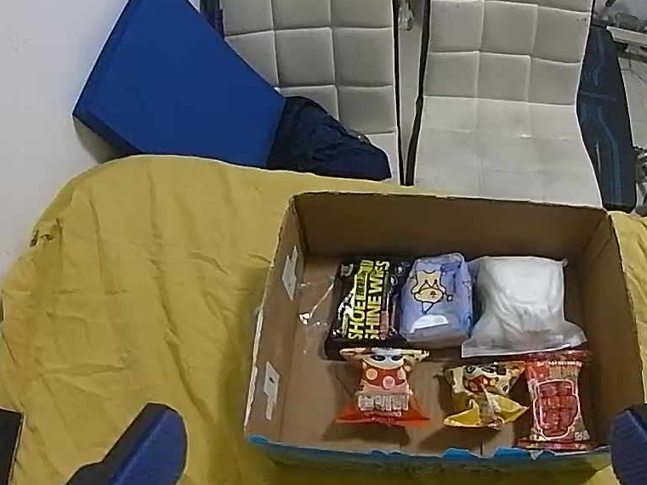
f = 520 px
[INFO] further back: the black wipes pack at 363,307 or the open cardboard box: black wipes pack
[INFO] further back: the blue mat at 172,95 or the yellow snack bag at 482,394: blue mat
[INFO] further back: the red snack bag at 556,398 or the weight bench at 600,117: weight bench
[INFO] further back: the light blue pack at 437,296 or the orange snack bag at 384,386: light blue pack
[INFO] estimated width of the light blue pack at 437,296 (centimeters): 7.7
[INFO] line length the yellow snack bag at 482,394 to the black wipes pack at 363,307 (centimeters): 15.2
